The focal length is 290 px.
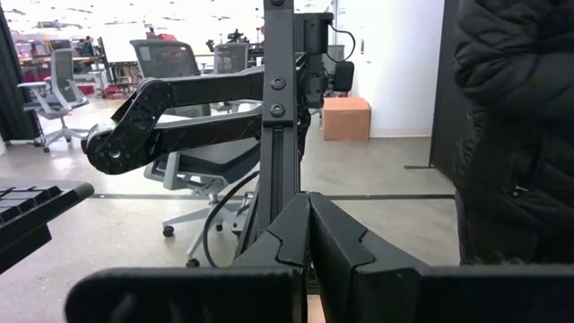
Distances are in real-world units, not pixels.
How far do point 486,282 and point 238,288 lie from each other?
0.029m

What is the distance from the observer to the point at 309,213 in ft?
0.288

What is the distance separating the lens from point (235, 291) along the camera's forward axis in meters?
0.034

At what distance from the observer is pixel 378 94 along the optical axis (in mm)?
3220

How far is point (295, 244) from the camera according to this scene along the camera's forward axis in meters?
0.067

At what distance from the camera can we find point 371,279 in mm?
52

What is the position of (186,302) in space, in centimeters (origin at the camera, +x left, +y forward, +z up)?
(1.2, 3.4, -1.7)

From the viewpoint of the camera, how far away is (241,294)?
0.034 metres

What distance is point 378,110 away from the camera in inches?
128.29

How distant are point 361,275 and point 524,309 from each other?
0.083 ft

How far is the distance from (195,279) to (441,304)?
30 mm

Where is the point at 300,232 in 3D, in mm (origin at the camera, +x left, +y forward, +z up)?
(-3, 73, -18)

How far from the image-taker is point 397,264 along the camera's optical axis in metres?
0.057
